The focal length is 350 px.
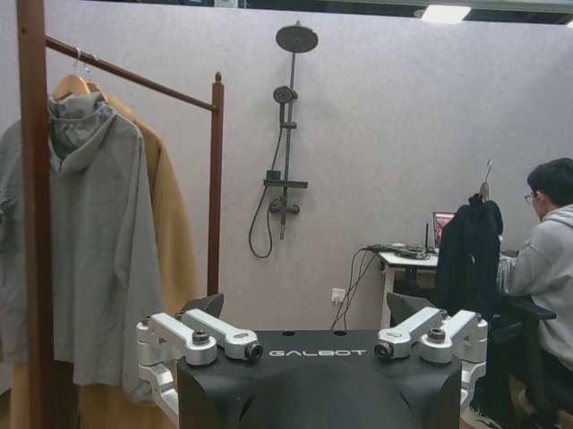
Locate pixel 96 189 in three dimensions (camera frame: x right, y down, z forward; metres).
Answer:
(-0.442, -0.071, 0.807)

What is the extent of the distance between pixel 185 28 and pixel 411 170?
1.703m

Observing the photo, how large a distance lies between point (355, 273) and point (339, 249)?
0.191 m

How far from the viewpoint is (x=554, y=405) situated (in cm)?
127.5

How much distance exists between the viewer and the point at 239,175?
7.538 ft

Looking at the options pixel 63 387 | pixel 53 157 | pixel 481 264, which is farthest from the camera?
pixel 481 264

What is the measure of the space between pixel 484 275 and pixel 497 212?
0.249m

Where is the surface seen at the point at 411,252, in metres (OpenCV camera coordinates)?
(0.691, 0.179, 1.972)

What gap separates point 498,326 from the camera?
1541 millimetres

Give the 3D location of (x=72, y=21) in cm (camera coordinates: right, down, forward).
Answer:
(-137.8, -127.8, 222.8)

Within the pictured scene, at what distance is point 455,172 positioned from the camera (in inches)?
89.05

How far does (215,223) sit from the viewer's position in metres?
1.507

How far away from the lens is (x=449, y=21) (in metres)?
2.103

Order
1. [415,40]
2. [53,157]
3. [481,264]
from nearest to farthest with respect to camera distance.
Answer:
1. [53,157]
2. [481,264]
3. [415,40]

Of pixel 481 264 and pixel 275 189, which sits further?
pixel 275 189

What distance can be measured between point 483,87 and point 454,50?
294 millimetres

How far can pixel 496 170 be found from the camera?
219.1 cm

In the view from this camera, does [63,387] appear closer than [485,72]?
Yes

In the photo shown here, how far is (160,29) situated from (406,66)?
5.180 ft

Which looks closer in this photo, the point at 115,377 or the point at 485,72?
the point at 115,377

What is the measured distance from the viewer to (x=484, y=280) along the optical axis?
1.293m

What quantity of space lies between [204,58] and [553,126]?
2263 mm

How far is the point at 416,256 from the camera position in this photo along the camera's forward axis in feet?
6.378
